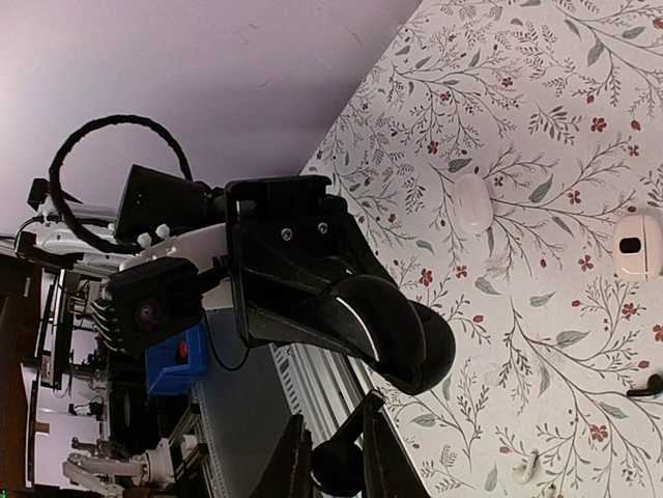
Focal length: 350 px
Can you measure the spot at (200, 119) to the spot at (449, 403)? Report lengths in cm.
59.5 centimeters
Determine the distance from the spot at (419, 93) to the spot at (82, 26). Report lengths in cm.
54.7 centimeters
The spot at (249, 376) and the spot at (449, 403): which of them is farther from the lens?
the spot at (249, 376)
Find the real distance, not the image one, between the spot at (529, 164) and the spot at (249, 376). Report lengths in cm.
58.7 centimeters
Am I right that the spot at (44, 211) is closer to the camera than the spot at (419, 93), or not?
yep
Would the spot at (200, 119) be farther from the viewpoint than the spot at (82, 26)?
yep
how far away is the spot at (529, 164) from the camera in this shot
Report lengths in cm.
31.5 centimeters
